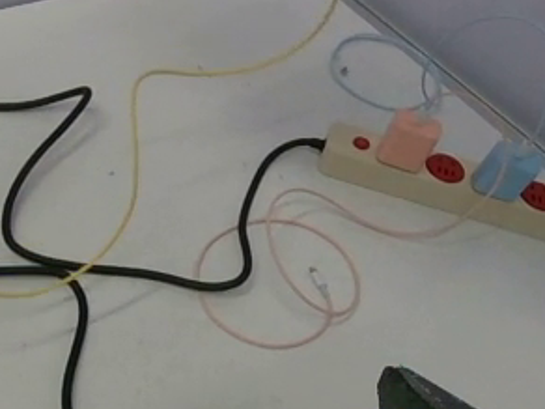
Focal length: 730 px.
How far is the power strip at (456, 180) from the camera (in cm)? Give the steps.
Actual size ~ 5.0 cm
Edge pixels: (448, 210), (463, 158)
Size in the image = sqrt((463 - 448)**2 + (210 - 158)**2) = 54 px
Depth = focal length * actual size / size in the image = 730 * 5.0 / 54 = 67.6 cm
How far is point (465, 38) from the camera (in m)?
0.854
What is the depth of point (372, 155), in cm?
66.2
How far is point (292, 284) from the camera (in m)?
0.593
